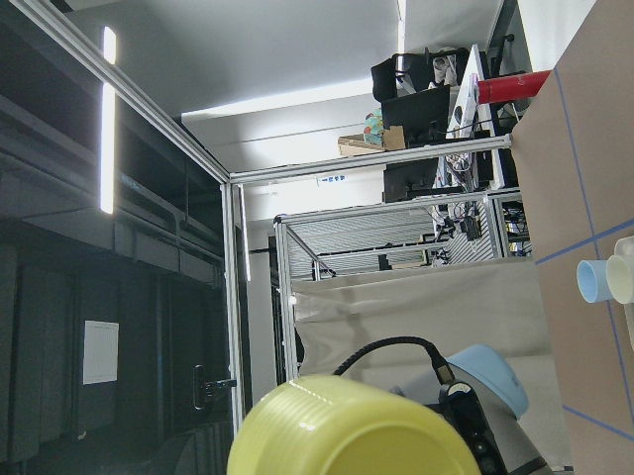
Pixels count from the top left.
From the lens, pixel (313,345) is about 1962 millimetres away.
Out of pixel (568,391) and pixel (265,459), closest to the camera is pixel (265,459).
Of pixel (376,286) and pixel (383,429), the more distant from the viewpoint is pixel (376,286).
The z-distance from the camera to pixel (565,365) is 1193 millimetres.
Relative to the camera, pixel (324,293) sits at a depth of 1986 millimetres.
